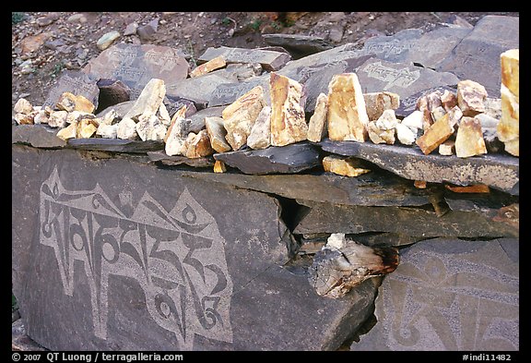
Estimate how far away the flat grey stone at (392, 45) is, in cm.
360.7
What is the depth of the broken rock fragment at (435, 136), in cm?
183.6
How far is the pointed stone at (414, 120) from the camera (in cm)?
201.5
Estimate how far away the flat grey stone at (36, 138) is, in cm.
347.7
